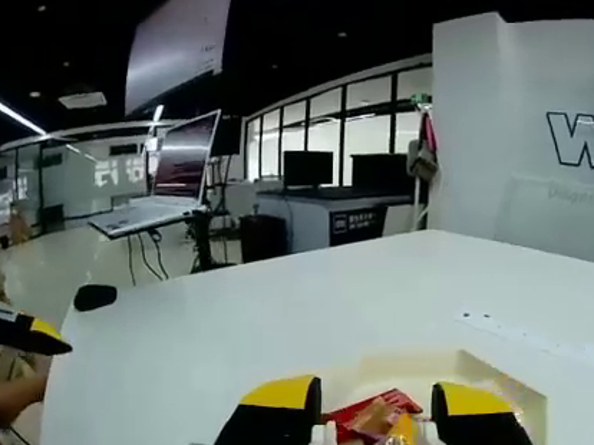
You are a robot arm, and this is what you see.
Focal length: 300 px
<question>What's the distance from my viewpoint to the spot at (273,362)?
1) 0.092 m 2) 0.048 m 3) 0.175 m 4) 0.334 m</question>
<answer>4</answer>
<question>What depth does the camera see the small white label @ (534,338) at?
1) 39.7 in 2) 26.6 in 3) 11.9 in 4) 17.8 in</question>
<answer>3</answer>
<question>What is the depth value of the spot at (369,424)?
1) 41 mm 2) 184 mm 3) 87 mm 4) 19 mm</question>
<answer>2</answer>
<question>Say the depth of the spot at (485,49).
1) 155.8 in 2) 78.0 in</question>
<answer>2</answer>
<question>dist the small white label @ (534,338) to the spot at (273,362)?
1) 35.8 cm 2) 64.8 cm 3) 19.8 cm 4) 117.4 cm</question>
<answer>1</answer>
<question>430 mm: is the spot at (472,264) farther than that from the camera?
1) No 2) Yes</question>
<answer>2</answer>
